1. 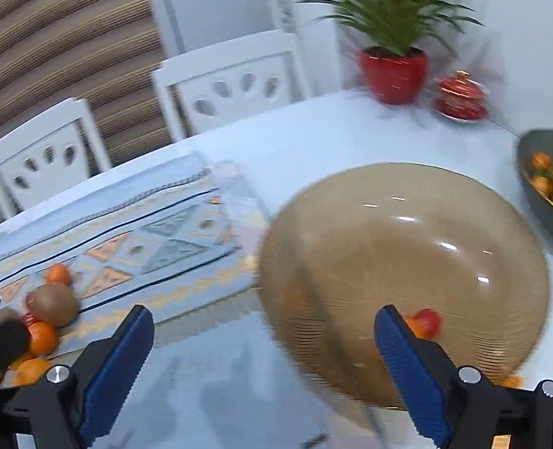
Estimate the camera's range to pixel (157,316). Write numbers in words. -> Thirty-two centimetres.
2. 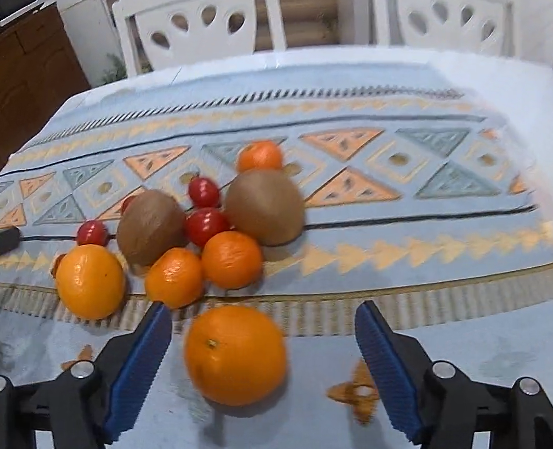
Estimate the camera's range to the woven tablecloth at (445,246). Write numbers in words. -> Twenty-two centimetres.
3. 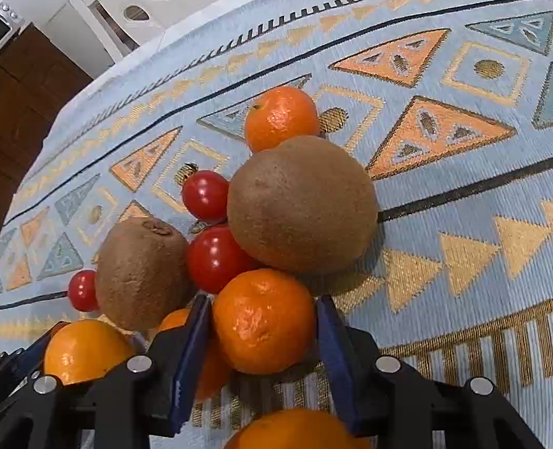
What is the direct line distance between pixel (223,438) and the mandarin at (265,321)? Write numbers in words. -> Seven centimetres.
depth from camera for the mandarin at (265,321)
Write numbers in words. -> Eleven centimetres.
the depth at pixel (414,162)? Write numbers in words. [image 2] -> Twenty-seven centimetres.
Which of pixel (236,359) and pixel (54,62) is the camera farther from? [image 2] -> Pixel (54,62).
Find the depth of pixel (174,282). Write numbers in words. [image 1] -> Thirty-five centimetres.
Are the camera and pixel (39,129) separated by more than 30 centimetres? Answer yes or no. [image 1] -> Yes.
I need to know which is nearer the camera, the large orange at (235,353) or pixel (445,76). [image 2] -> The large orange at (235,353).
